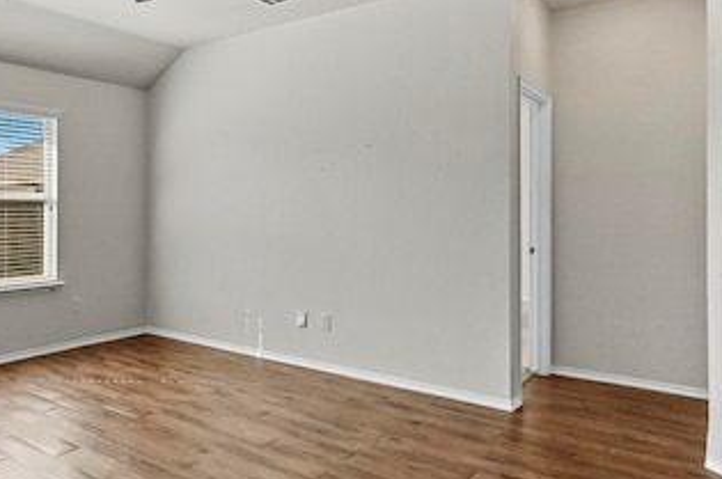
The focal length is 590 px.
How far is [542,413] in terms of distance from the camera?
4174mm

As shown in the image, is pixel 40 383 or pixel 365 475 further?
pixel 40 383

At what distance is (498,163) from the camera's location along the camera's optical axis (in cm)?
414

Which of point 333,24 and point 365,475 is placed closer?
point 365,475

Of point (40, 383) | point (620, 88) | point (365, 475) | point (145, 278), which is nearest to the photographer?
point (365, 475)

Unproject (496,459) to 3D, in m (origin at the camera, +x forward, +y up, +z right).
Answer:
(3.37, -1.13, 0.64)

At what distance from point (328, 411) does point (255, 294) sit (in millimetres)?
1607

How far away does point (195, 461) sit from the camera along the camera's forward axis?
3023mm

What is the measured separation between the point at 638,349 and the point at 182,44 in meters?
4.55

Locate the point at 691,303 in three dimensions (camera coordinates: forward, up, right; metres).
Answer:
(4.77, -0.42, 2.17)

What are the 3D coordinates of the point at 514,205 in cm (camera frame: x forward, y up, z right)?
(414, 23, 92)

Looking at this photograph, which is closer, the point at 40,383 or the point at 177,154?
the point at 40,383

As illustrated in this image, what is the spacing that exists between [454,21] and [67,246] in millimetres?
3786

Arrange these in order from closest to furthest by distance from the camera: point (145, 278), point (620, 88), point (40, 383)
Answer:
point (40, 383) → point (620, 88) → point (145, 278)

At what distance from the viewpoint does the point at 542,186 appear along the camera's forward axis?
5.09 meters

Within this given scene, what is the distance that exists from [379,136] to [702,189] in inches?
86.2

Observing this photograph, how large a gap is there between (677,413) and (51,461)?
381 cm

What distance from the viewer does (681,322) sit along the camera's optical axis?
4805 millimetres

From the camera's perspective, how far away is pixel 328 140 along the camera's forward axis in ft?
15.8

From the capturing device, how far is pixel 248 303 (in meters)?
5.27

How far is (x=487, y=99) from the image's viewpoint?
13.7ft

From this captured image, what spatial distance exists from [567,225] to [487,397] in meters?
1.63

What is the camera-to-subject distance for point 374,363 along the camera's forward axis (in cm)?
465
